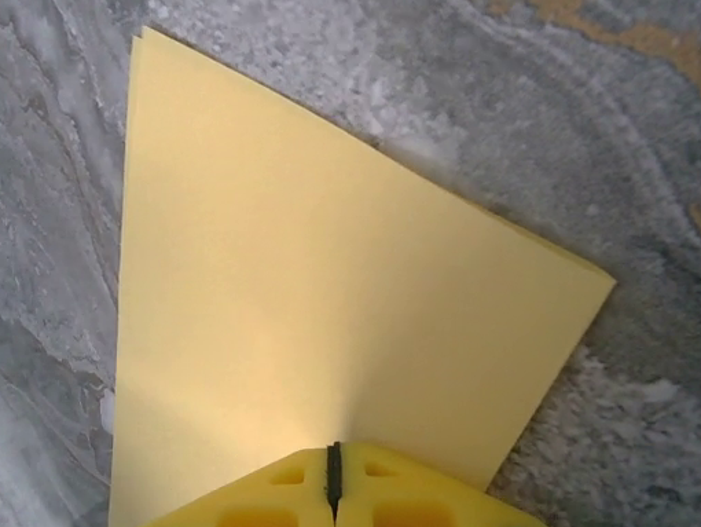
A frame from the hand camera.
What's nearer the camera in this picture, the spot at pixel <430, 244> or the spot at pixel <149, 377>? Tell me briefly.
The spot at pixel <430, 244> sits closer.
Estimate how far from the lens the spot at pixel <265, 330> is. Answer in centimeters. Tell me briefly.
It's roughly 10.0cm from the lens.
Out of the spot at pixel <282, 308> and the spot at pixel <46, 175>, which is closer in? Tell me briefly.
The spot at pixel <282, 308>, by the look of it.
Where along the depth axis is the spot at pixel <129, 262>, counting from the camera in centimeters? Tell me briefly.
That's 12.7cm.
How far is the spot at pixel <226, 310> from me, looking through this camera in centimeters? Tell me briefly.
10.7cm from the camera.
